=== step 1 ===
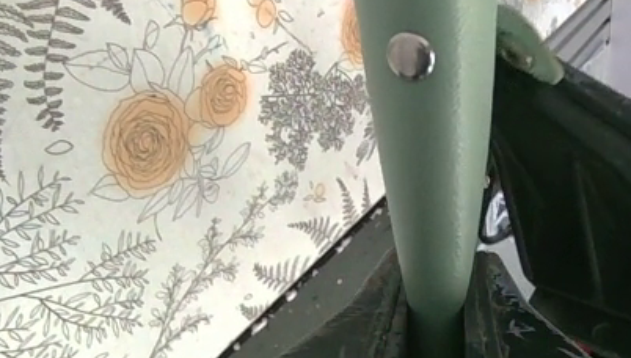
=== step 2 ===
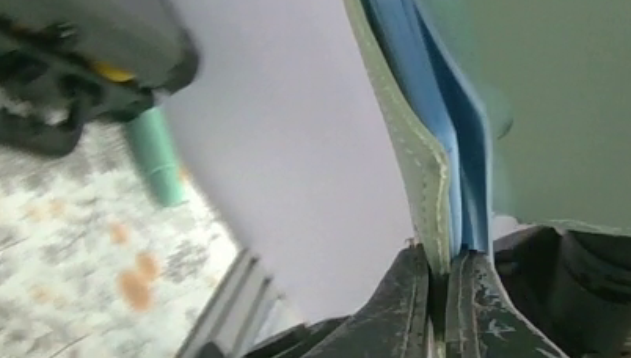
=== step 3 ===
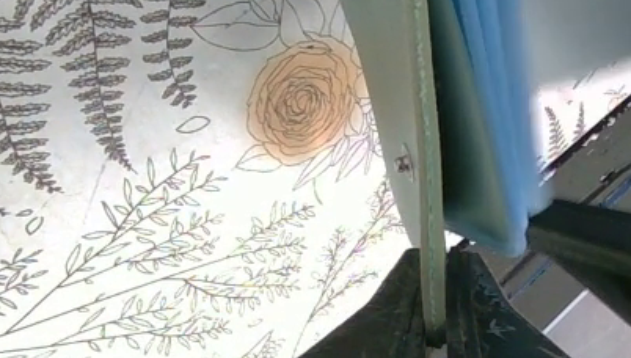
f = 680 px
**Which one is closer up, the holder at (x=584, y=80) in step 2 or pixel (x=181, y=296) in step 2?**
holder at (x=584, y=80) in step 2

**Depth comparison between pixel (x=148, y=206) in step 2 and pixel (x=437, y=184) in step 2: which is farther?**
pixel (x=148, y=206) in step 2

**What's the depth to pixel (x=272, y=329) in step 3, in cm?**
25.4

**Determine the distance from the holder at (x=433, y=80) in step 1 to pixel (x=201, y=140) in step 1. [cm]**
21.4

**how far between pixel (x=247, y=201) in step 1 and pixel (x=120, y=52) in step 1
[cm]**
9.5

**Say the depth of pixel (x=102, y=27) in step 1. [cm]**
24.8

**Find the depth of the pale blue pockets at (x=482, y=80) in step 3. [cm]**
10.2

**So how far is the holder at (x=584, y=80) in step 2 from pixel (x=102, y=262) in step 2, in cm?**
49.6

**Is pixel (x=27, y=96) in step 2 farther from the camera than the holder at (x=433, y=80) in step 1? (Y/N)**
Y.

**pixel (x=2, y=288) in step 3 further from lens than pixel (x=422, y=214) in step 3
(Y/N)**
Y.

